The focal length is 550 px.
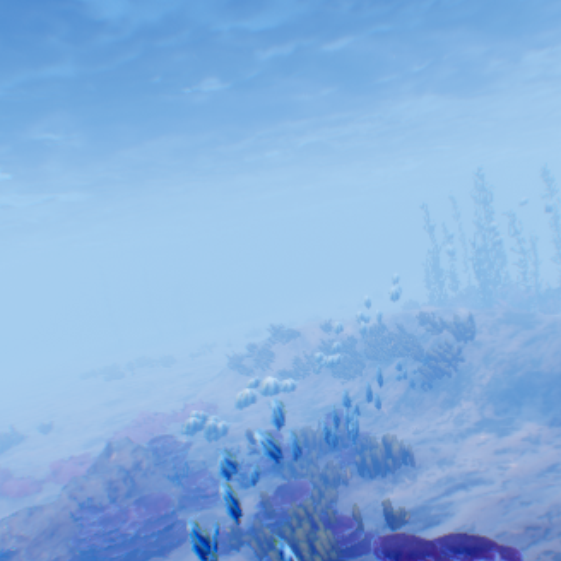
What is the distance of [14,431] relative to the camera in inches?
1059

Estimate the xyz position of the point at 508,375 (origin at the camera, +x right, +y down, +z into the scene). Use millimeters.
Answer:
(6834, 2839, 15204)

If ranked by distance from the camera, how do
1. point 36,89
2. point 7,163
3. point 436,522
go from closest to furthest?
point 436,522 < point 36,89 < point 7,163

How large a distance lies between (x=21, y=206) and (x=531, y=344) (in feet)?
123

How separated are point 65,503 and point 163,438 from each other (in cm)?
304

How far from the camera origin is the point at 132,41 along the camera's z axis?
19528 mm

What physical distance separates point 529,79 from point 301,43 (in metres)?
17.5

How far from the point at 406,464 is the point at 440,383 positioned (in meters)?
4.93

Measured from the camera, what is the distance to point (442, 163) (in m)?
62.4

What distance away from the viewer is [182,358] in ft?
138

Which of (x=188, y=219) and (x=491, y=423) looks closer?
(x=491, y=423)

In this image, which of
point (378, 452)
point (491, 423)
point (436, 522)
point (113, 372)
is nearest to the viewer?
point (436, 522)

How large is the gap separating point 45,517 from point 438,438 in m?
9.15

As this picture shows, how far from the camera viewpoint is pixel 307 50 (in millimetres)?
22402

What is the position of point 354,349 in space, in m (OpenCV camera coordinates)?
(3.07, 2.87, 21.64)

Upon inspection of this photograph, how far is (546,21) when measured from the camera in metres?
23.2

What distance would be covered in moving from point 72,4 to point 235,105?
1154cm

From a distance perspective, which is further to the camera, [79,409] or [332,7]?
[79,409]

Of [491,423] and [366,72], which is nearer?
[491,423]

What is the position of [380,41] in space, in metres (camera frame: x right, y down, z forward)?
(4.12, -9.00, 22.68)

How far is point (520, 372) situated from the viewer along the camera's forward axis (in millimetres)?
15040

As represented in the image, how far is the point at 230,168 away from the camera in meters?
43.0

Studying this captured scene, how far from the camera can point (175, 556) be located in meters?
10.8
